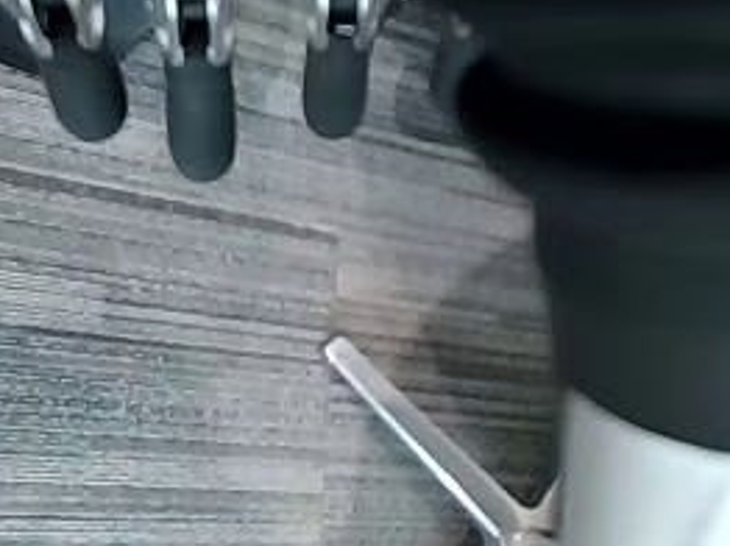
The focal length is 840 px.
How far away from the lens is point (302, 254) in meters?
0.655

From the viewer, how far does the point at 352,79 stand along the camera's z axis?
0.164 metres

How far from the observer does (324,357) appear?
25.71 inches

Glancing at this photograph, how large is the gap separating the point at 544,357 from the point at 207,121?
64.3cm

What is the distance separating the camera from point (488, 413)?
2.385 feet

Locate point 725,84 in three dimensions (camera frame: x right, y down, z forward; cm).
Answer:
(1.9, -1.0, 4.8)

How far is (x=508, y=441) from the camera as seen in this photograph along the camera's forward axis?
734 mm

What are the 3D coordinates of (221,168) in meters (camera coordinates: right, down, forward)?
(-0.030, -0.022, 0.175)

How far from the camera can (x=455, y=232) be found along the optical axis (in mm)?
738

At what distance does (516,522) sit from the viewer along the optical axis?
647 millimetres

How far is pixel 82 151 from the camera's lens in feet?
1.888

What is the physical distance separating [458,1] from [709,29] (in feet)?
0.048

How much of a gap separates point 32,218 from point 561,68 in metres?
0.552

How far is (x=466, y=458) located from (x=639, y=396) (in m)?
0.599

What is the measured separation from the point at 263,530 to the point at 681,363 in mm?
593

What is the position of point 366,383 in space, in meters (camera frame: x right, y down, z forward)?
(0.000, 0.084, 0.639)

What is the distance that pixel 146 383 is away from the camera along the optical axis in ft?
1.891
